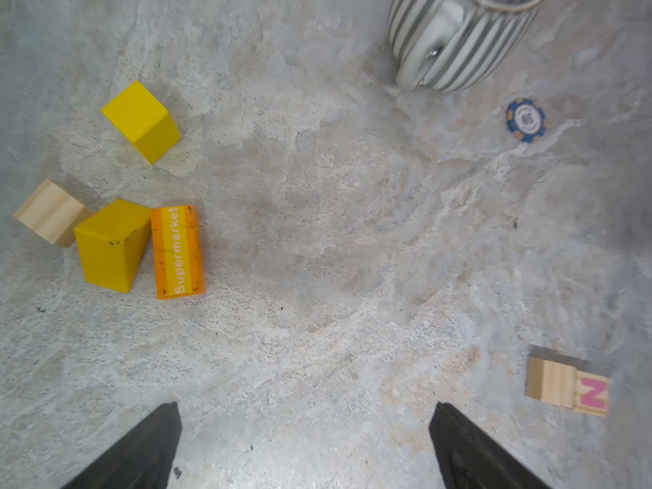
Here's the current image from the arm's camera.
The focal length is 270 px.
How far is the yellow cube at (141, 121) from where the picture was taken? 0.174 meters
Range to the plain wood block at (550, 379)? 0.223 meters
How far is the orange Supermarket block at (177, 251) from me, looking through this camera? 0.179 meters
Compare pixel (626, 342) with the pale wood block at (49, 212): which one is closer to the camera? the pale wood block at (49, 212)
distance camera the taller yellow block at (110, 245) 0.160 meters
